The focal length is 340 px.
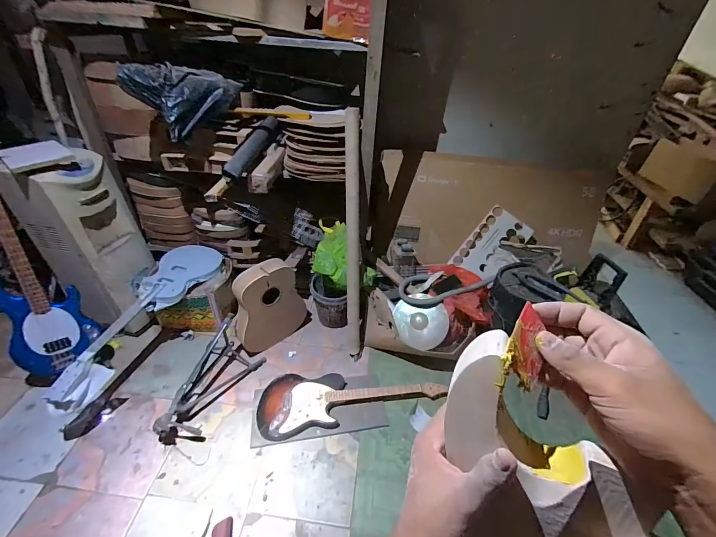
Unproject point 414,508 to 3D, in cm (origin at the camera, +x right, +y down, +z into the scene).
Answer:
(4.8, 20.4, 28.7)

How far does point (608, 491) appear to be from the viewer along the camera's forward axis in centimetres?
25.4

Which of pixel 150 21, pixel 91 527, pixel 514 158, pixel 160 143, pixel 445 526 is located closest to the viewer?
pixel 445 526

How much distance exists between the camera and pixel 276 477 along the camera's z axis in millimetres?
1358

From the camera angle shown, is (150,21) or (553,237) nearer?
(150,21)

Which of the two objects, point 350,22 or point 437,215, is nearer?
point 350,22

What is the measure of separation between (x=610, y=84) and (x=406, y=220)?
48.37 inches

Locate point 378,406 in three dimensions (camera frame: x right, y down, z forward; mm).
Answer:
(95, 646, 1582)

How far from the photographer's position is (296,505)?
1292 mm

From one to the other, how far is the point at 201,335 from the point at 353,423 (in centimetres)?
95.1

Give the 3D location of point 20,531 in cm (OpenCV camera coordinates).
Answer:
(-115.4, 89.8, 115.2)

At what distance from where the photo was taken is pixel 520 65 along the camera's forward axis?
66.43 inches

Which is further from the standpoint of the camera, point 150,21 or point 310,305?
point 310,305

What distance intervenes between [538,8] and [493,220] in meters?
1.00

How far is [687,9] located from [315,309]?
2.25m

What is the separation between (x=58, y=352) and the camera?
1510 millimetres

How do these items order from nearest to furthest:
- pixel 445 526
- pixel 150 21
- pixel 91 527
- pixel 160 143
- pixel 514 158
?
pixel 445 526, pixel 91 527, pixel 150 21, pixel 160 143, pixel 514 158

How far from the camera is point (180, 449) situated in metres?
1.42

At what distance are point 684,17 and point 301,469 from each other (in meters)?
2.59

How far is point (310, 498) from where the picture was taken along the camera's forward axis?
132.0cm

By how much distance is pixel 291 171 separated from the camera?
5.589 feet

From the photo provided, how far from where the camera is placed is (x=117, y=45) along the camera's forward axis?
5.496 feet

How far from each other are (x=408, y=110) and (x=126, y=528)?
87.04 inches
